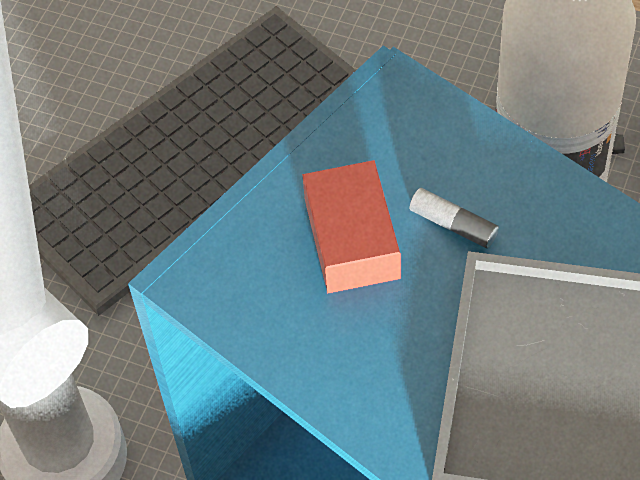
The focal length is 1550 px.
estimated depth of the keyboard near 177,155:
126 cm
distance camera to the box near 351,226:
84 cm
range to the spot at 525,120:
107 cm
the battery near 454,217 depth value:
86 cm
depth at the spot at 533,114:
106 cm
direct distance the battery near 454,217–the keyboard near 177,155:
44 cm
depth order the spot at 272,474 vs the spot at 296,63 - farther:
The spot at 296,63
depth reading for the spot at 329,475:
110 cm
